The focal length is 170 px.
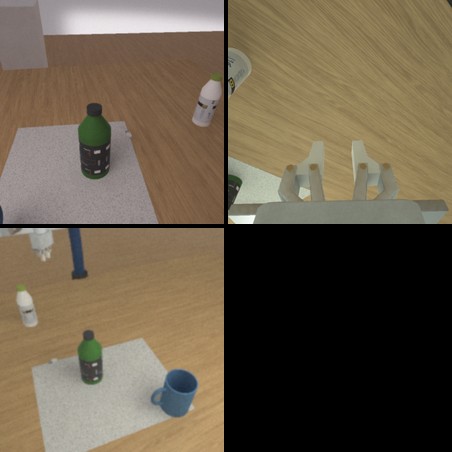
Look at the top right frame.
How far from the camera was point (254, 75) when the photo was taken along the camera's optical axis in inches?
12.27

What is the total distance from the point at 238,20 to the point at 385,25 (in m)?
0.228

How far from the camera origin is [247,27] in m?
0.264

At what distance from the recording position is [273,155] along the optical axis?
0.449m

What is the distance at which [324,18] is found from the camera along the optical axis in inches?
10.29

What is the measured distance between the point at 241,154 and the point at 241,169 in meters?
0.066

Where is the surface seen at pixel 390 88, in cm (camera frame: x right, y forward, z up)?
(10.1, 34.2, 4.6)

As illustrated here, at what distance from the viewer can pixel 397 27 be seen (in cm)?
27.3

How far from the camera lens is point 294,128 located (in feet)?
1.295

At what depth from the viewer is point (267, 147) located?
429mm

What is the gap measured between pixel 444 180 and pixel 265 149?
566mm

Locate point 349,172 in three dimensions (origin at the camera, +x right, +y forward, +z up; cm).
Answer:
(2.9, 51.3, -18.3)

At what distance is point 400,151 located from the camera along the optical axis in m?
0.461

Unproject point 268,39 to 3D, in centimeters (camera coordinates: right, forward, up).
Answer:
(-11.6, 27.6, 11.7)

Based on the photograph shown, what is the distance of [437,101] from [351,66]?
205mm

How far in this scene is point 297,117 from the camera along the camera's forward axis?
376mm

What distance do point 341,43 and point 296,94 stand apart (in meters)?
0.133
